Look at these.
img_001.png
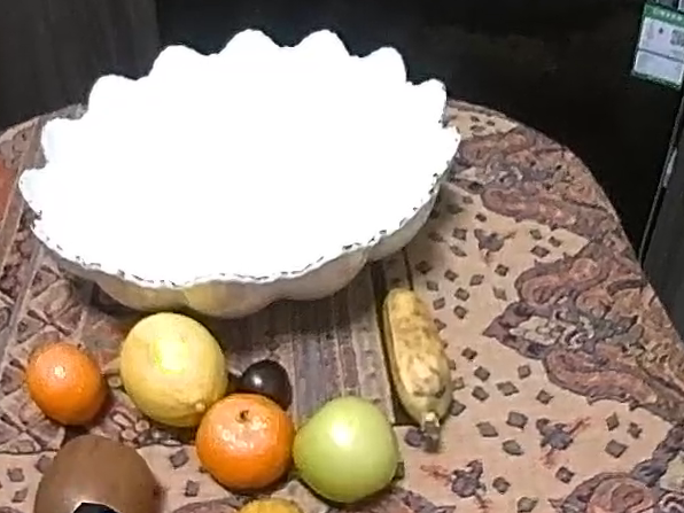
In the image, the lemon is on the left.
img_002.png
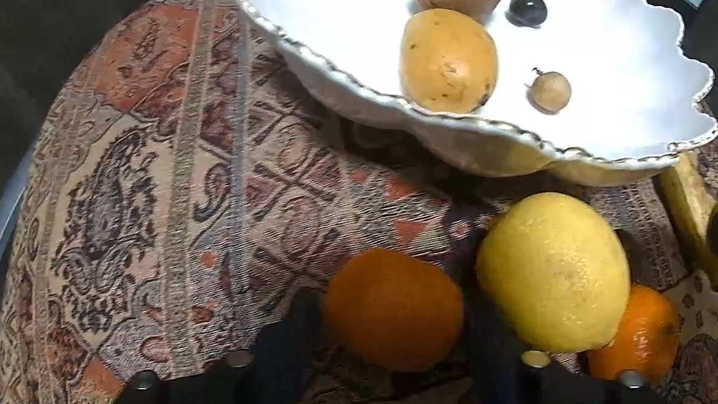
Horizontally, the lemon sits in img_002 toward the right.
